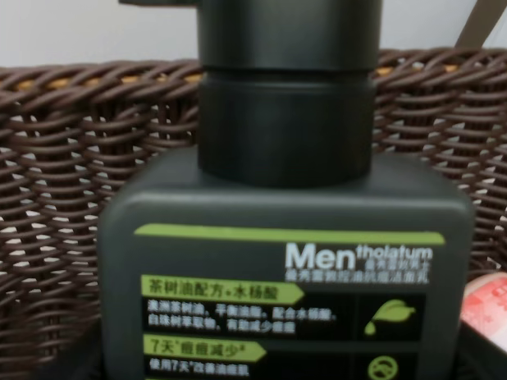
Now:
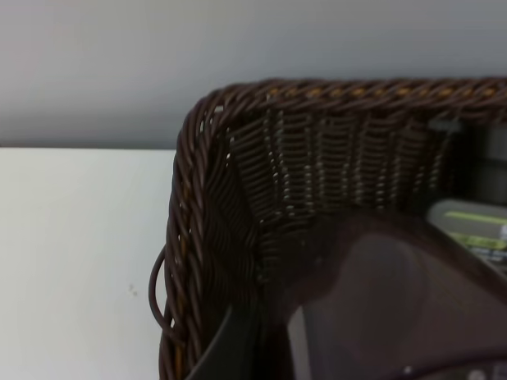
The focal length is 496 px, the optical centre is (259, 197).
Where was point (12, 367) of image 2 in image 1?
out of view
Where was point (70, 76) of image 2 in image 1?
out of view
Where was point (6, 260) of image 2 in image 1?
out of view
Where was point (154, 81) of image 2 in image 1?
out of view
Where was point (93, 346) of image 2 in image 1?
out of view
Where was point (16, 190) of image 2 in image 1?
out of view
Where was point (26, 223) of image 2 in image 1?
out of view
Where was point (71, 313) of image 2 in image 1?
out of view
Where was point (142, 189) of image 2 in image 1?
out of view
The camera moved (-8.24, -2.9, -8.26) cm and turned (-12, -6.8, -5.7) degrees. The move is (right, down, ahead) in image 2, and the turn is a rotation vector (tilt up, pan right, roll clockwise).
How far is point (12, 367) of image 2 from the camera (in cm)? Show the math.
In image 1: out of view, so can't triangulate
Depth: about 26.1 cm
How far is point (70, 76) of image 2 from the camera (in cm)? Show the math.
In image 1: out of view, so can't triangulate
Depth: about 35.3 cm
